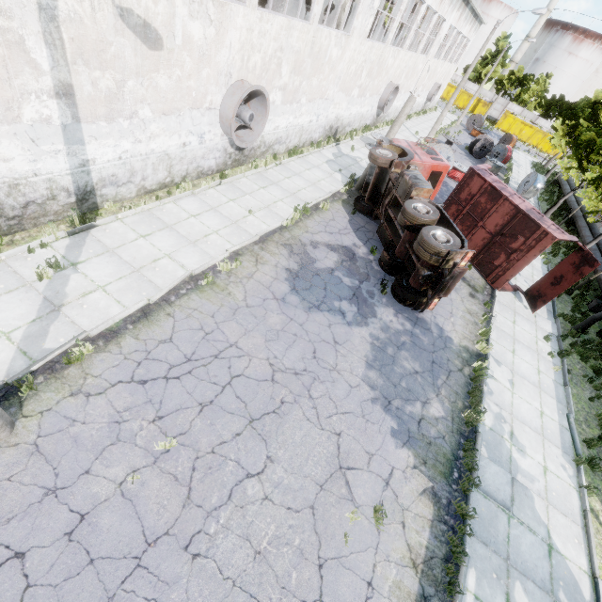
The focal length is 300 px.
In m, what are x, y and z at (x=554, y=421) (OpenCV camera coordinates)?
(8.03, 3.83, 9.54)

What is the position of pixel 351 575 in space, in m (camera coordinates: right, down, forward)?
(0.89, 4.87, 5.34)

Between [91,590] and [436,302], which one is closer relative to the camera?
[91,590]

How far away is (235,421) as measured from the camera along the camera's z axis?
6.41 m

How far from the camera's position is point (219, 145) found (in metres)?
11.9

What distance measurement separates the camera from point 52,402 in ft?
18.4

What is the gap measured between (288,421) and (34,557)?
441 centimetres

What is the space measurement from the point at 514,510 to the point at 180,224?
474 inches

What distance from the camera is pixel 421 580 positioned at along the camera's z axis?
5625 millimetres

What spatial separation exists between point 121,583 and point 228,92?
13.0m

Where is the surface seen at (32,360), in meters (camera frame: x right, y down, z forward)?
(-5.29, 1.18, 5.93)

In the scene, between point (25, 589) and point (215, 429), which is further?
point (215, 429)

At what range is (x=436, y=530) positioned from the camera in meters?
6.30

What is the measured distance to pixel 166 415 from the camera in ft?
19.9

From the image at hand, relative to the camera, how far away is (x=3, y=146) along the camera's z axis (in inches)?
255

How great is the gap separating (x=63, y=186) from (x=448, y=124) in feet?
141

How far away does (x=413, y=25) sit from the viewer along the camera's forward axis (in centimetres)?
2103

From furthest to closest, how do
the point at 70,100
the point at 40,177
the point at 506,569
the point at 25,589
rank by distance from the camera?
the point at 40,177 → the point at 70,100 → the point at 506,569 → the point at 25,589

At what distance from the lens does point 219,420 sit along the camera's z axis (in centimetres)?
632

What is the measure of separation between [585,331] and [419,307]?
28.6 ft

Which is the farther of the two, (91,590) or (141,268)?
(141,268)

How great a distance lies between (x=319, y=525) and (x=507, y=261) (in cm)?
1310

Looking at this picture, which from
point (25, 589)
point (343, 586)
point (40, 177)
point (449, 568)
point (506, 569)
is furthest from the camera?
point (40, 177)
